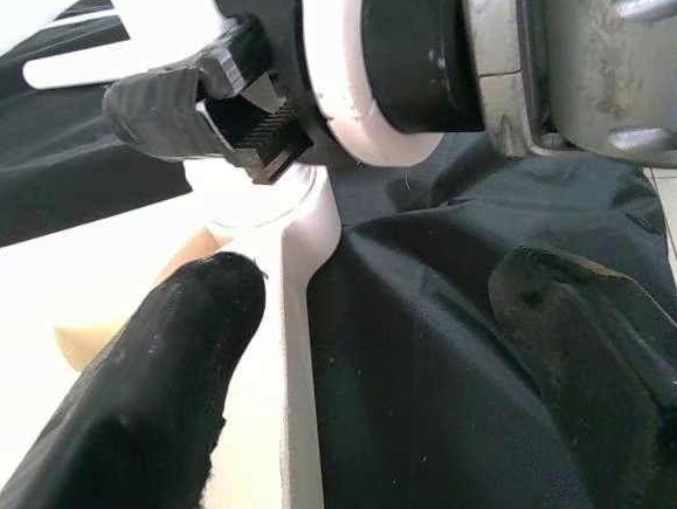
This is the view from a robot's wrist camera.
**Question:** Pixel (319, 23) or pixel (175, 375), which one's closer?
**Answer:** pixel (175, 375)

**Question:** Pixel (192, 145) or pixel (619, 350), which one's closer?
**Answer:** pixel (619, 350)

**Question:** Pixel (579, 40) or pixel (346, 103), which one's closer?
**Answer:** pixel (579, 40)

